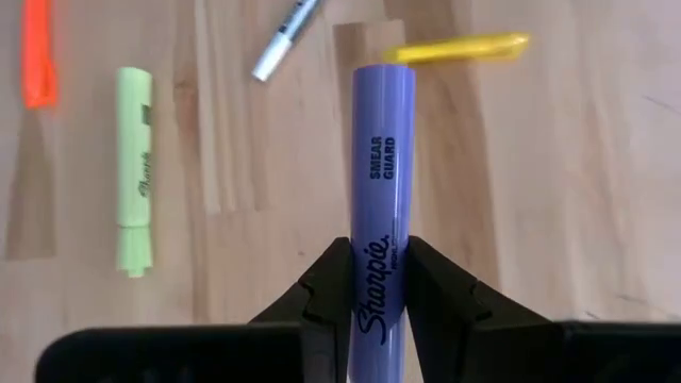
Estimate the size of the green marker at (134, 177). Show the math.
Physical span ~ 12.2 cm
Endpoints: (134, 68), (134, 277)
Span in pixels = 277 - 68 = 209 px
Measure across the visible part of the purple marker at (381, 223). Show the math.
Physical span ~ 1.5 cm
Endpoints: (352, 223), (408, 224)
Span in pixels = sqrt((408 - 352)**2 + (224 - 223)**2) = 56 px
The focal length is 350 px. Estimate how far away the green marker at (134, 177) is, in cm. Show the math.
Depth = focal length * physical span / span in pixels = 350 * 12.2 / 209 = 20.4 cm
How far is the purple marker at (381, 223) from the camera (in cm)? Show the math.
Depth = focal length * physical span / span in pixels = 350 * 1.5 / 56 = 9.4 cm
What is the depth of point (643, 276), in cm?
20.5
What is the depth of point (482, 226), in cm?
20.8
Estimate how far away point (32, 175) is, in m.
0.214
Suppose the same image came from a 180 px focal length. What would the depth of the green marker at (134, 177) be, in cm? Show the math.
Depth = focal length * physical span / span in pixels = 180 * 12.2 / 209 = 10.5 cm
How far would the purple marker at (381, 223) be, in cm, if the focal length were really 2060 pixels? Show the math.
Depth = focal length * physical span / span in pixels = 2060 * 1.5 / 56 = 55.2 cm
